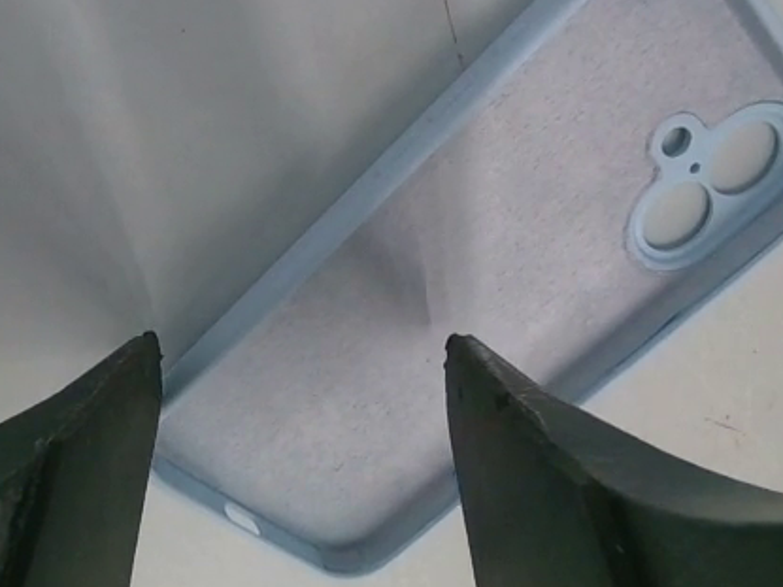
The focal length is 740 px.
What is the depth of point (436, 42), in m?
0.133
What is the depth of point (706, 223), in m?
0.159
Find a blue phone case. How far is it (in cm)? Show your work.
Position in the image: (495, 248)
Edge pixels: (248, 531), (768, 11)
Apparent span = √((768 - 248)² + (531 - 11)²) = 735 px
True span ≈ 15.9 cm
Distance from the camera = focal length · true span / apparent span = 740 · 15.9 / 735 = 16.0 cm
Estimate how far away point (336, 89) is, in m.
0.134
